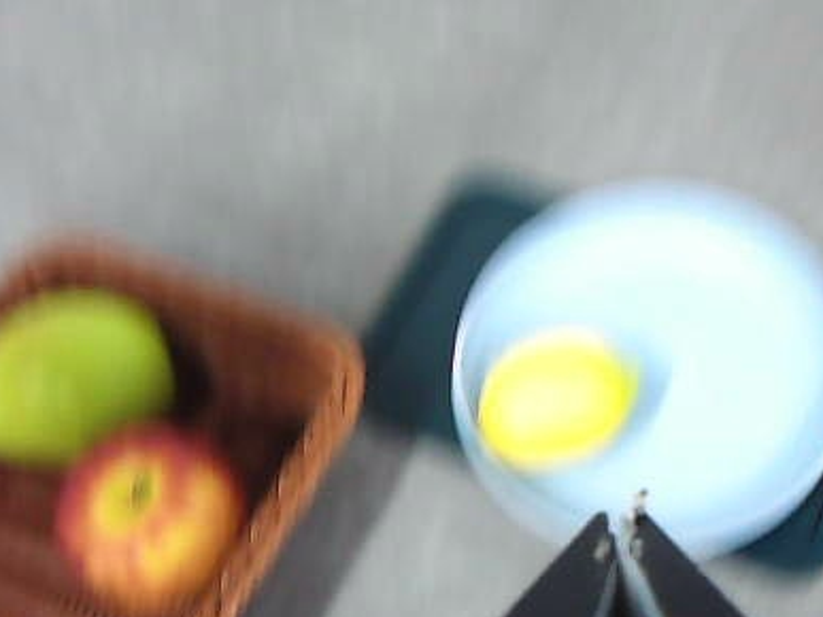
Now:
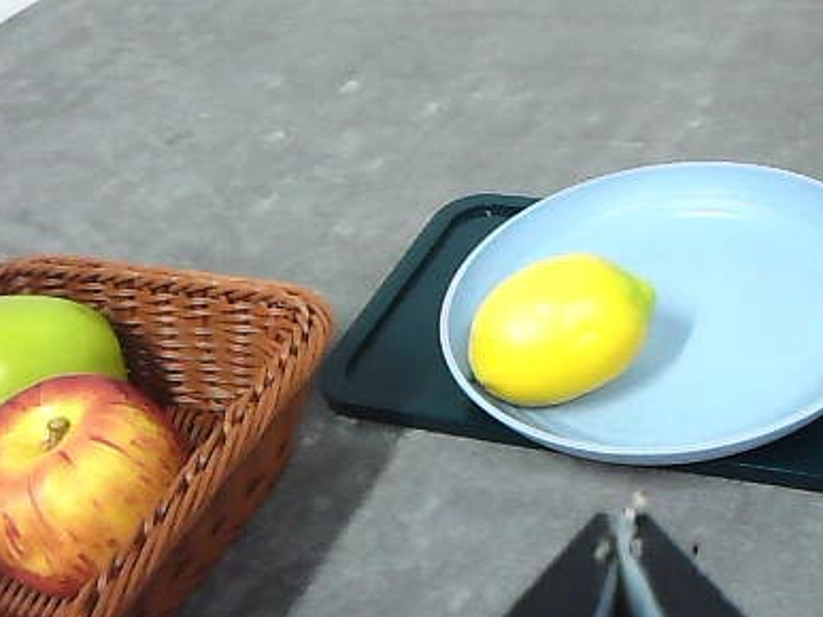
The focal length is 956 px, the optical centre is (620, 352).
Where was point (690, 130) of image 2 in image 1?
[693, 119]
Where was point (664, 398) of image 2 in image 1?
[639, 457]
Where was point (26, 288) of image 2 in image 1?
[76, 288]
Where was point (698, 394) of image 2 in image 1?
[668, 457]
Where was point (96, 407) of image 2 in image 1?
[171, 475]
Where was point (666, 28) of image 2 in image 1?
out of view
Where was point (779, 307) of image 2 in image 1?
[747, 374]
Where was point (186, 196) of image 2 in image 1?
[197, 117]
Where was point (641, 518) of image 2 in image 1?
on the gripper
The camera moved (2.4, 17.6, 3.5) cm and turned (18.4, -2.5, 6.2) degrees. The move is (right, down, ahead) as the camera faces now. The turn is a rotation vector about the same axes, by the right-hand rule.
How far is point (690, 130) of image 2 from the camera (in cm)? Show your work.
Same point in image 1: (693, 119)
Lens distortion: small
Without the rotation = (693, 119) rotated by (-18.4, 2.5, -6.2) degrees = (724, 421)
Parallax in y = 421 - 130 = 291 px
Pixels from centre = 421 - 352 = 69 px
Depth = (focal length · move down - pixels from centre · move ahead) / parallax = (956 · 17.6 - 69 · 3.5) / 291 = (16825.6 - 241.5) / 291 = 16584.1 / 291 = 57.0 cm
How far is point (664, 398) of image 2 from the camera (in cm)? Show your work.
Same point in image 1: (639, 457)
Lens distortion: small
Without the rotation = (639, 457) rotated by (-18.4, 2.5, -6.2) degrees = (715, 786)
Parallax in y = 786 - 398 = 388 px
Pixels from centre = 786 - 352 = 434 px
Depth = (focal length · move down - pixels from centre · move ahead) / parallax = (956 · 17.6 - 434 · 3.5) / 388 = (16825.6 - 1519) / 388 = 15306.6 / 388 = 39.5 cm
